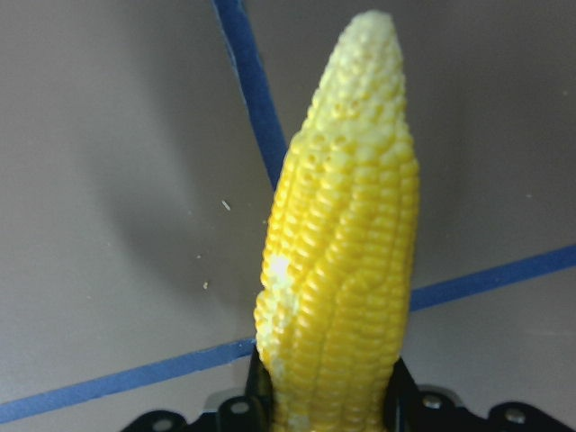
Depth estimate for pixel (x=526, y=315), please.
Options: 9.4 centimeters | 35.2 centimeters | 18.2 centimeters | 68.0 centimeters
18.2 centimeters
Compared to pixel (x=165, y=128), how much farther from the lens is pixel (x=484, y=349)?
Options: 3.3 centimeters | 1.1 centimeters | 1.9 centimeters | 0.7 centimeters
3.3 centimeters
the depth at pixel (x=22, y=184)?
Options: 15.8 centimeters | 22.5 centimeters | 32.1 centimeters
15.8 centimeters
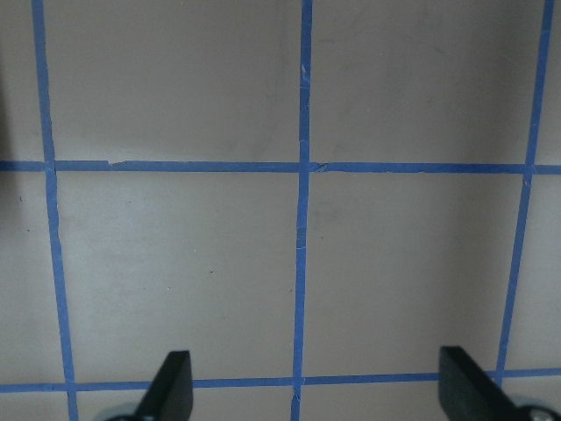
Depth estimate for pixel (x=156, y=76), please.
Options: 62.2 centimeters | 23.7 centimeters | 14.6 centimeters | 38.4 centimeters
38.4 centimeters
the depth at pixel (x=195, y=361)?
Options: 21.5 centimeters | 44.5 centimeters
44.5 centimeters
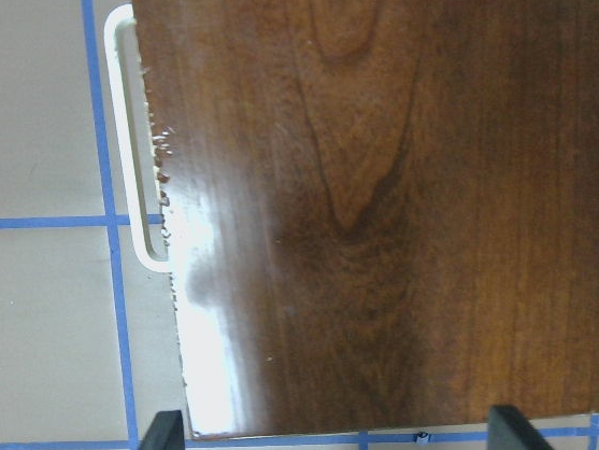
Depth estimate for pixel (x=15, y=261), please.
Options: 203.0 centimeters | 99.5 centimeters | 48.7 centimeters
48.7 centimeters
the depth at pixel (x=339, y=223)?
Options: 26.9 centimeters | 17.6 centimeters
26.9 centimeters
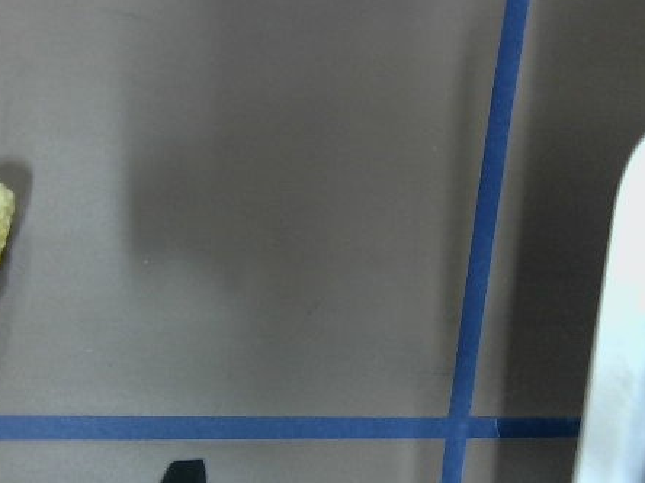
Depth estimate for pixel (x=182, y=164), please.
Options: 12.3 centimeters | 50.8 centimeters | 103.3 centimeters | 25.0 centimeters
25.0 centimeters
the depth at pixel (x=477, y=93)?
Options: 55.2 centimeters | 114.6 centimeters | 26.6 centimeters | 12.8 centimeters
26.6 centimeters
